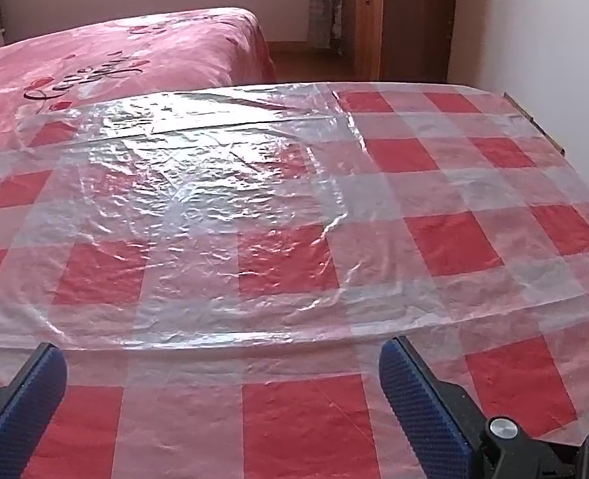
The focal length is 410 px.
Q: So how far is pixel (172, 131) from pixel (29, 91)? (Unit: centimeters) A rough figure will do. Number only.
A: 67
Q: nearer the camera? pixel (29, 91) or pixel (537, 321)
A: pixel (537, 321)
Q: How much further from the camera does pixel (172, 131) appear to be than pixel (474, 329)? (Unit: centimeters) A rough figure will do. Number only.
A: 17
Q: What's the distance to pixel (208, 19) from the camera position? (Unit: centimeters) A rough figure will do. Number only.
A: 123
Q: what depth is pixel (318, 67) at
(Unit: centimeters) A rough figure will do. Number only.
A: 222
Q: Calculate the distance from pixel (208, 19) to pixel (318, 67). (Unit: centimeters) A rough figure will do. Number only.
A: 110
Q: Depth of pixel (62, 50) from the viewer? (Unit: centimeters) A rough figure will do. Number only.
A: 109
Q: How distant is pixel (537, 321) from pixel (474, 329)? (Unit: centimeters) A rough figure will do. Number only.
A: 5
